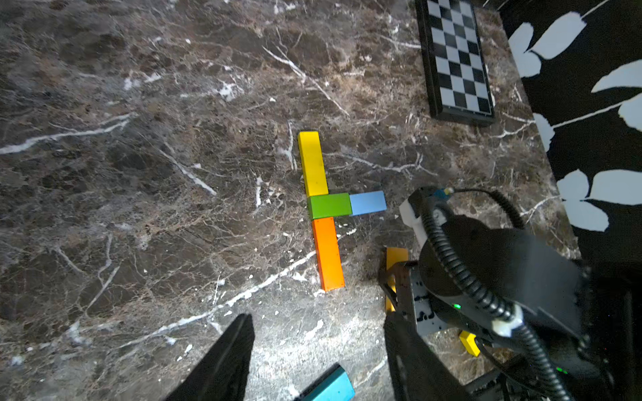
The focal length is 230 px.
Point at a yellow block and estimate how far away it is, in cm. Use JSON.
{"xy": [308, 137], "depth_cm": 33.1}
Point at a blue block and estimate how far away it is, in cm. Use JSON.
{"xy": [368, 202], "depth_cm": 33.9}
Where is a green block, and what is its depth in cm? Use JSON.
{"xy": [333, 205], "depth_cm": 32.0}
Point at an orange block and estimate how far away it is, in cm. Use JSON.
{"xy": [331, 272], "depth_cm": 30.0}
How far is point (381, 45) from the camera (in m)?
0.436
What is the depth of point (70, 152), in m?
0.250
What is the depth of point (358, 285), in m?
0.324
